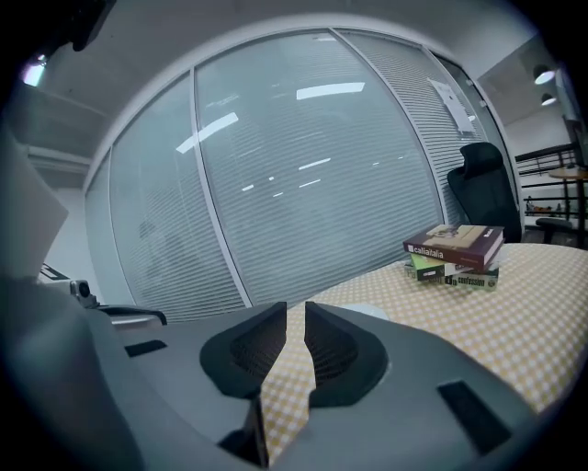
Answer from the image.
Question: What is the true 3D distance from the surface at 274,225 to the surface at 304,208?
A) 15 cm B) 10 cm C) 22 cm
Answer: A

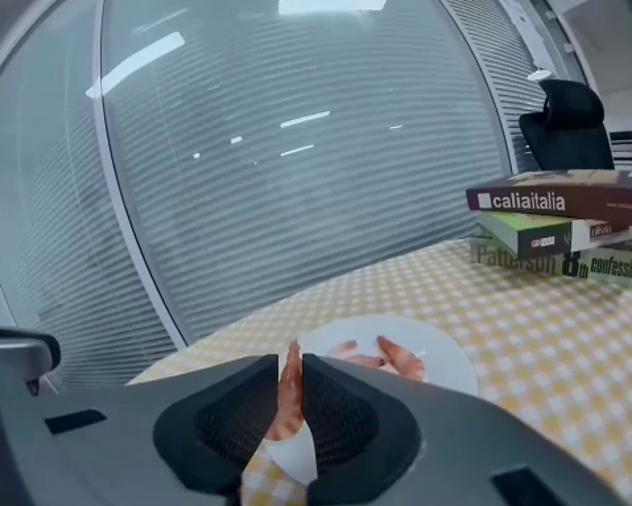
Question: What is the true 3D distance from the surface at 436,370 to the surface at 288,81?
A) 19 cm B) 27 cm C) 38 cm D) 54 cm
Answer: D

